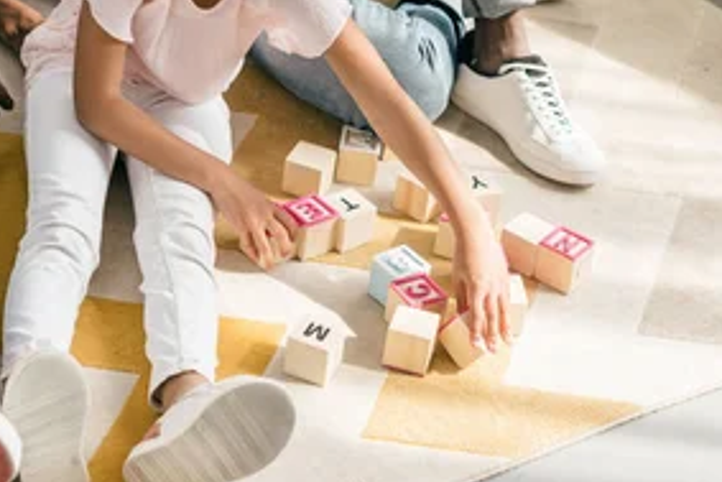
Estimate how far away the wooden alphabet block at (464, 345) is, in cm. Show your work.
Endpoints: (446, 322), (472, 365)
Real span ≈ 4.8 cm
Span in the image = √((472 - 446)² + (365 - 322)²) = 50 px
Focal length ≈ 1870 px
Distance = focal length × real span / span in the image = 1870 × 4.8 / 50 = 179.5 cm
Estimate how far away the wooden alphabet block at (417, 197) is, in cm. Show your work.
Endpoints: (411, 174), (411, 220)
Real span ≈ 5.0 cm
Span in the image = 220 - 174 = 46 px
Distance = focal length × real span / span in the image = 1870 × 5.0 / 46 = 203.3 cm
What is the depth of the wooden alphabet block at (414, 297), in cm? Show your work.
Endpoints: (386, 302), (451, 302)
Real span ≈ 6.5 cm
Span in the image = 451 - 386 = 65 px
Distance = focal length × real span / span in the image = 1870 × 6.5 / 65 = 187.0 cm
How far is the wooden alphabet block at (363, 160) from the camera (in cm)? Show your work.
Endpoints: (364, 129), (354, 186)
Real span ≈ 6.4 cm
Span in the image = √((364 - 354)² + (186 - 129)²) = 58 px
Distance = focal length × real span / span in the image = 1870 × 6.4 / 58 = 206.3 cm
